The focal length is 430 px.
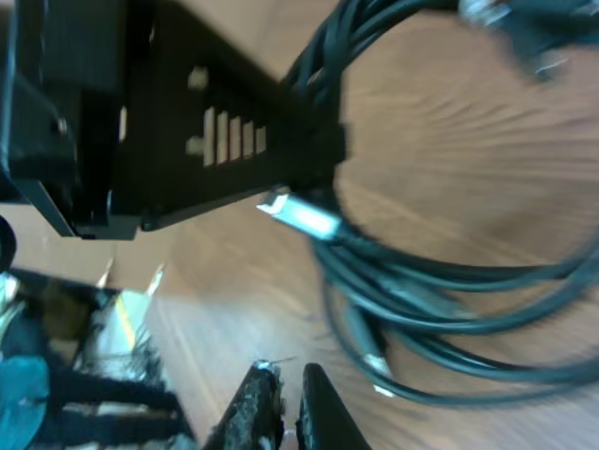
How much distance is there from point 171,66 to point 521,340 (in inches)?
12.75

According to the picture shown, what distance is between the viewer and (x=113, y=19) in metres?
0.09

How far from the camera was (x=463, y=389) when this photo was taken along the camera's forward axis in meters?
0.35

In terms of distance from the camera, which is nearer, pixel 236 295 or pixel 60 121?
pixel 60 121

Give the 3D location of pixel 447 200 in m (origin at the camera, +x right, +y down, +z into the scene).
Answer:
(0.144, -0.024, 0.418)

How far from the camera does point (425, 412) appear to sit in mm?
370

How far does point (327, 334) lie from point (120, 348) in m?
2.99

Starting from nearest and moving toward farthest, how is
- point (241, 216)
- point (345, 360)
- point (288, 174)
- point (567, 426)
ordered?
point (288, 174), point (567, 426), point (345, 360), point (241, 216)

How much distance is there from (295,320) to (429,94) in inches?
12.14

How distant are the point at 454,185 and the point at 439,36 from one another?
0.635 feet

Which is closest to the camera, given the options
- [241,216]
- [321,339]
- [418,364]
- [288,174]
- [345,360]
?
[288,174]

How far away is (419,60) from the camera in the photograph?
1.656ft

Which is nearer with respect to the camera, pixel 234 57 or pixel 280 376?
pixel 234 57

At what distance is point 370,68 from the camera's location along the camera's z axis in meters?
0.57

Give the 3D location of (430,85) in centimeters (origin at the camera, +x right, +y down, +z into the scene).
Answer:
(14.6, -15.6, 48.0)

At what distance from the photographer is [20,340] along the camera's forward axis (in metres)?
3.08

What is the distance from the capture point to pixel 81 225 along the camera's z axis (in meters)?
0.11

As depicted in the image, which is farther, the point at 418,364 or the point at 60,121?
the point at 418,364

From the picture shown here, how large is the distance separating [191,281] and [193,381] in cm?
18.5

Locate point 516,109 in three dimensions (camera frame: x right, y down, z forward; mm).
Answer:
(198, -105, 391)

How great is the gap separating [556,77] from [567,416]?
0.27m

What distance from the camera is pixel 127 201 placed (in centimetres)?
10.8

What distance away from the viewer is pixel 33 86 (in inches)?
3.28
